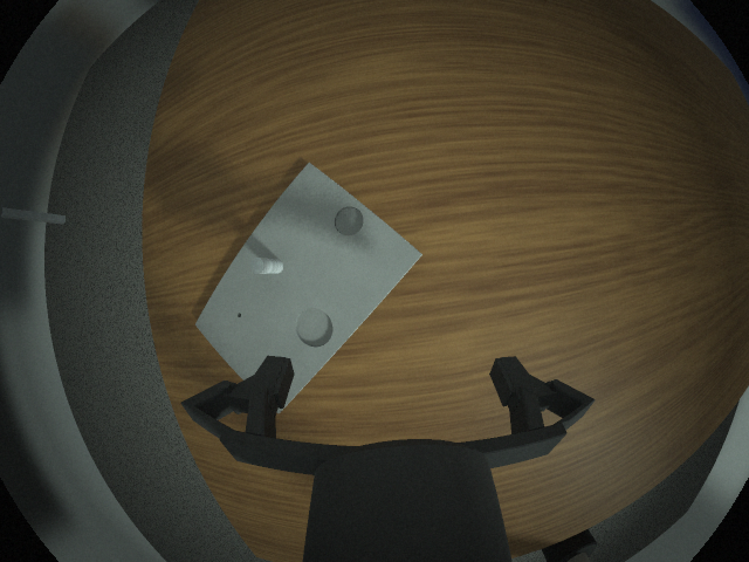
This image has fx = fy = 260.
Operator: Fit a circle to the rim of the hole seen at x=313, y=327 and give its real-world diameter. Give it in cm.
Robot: 3.0
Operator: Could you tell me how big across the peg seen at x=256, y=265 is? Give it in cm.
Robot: 1.1
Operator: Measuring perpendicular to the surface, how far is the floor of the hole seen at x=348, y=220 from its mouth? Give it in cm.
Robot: 0.4
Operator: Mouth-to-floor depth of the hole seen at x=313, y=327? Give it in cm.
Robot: 0.4
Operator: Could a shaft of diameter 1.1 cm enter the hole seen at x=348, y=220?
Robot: yes
